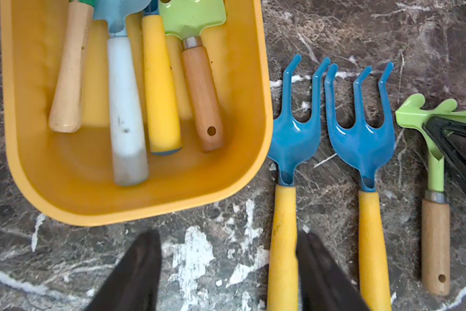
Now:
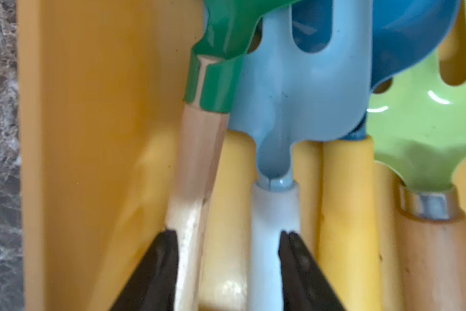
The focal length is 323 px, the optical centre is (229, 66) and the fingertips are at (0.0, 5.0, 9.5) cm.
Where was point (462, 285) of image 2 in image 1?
[205, 74]
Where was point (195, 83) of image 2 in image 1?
out of view
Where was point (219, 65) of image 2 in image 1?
out of view
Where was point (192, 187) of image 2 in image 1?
[75, 40]
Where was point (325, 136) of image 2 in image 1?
[137, 10]
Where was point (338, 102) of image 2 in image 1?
out of view
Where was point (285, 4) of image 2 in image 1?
out of view
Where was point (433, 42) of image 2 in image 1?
out of view
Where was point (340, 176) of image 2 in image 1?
[148, 31]
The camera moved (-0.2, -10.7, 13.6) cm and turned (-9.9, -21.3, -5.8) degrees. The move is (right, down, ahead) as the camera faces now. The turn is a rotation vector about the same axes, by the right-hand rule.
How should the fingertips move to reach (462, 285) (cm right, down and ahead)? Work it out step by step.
Match in image 1: (205, 74)
Lens distortion: small
Without the rotation = (205, 74) rotated by (9.9, 21.3, 5.8) degrees = (331, 20)
Parallax in y = 20 - 285 = -265 px
Pixels from centre = 20 - 66 = -46 px
Depth = (focal length * move down - pixels from centre * move ahead) / parallax = (323 * (-10.7) - (-46) * 13.6) / (-265) = (-3456.1 - (-625.6)) / (-265) = -2830.5 / (-265) = 10.7 cm
Right of the camera: about 7.8 cm
Down from the camera: about 6.8 cm
From the fingertips = (right, down, depth) - fingertips = (7.8, 6.8, 10.7) - (0.0, 5.0, 9.5) = (7.8, 1.8, 1.2) cm
Would closing now pinch that exact spot? no
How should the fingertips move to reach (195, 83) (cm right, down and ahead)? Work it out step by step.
Match in image 1: out of view, so can't triangulate
Depth: about 11.5 cm
Right of the camera = (x - centre x) * depth / focal length = (195 - 229) * 11.5 / 323 = -1.2 cm
Down from the camera = (y - centre y) * depth / focal length = (83 - 66) * 11.5 / 323 = 0.6 cm
From the fingertips = (right, down, depth) - fingertips = (-1.2, 0.6, 11.5) - (0.0, 5.0, 9.5) = (-1.2, -4.4, 2.0) cm
Would closing now pinch that exact spot? no
